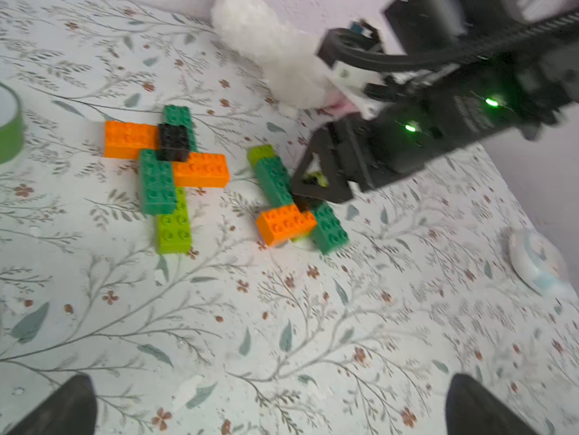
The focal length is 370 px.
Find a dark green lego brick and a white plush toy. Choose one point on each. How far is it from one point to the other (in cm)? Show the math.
Dark green lego brick: pixel (157, 193), depth ≈ 36.2 cm
White plush toy: pixel (266, 40), depth ≈ 48.4 cm
Difference in the image plane ≈ 21.3 cm
Depth difference = 48.4 − 36.2 = 12.2 cm
Distance = √(difference in the image plane² + depth difference²) = √(21.3² + 12.2²) = 24.5 cm
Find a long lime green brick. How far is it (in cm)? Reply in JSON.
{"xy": [172, 225], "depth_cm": 36.9}
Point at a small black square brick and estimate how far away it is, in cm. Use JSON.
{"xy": [172, 150], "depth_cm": 37.8}
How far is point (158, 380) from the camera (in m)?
0.307
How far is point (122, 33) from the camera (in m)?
0.510
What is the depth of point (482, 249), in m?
0.597
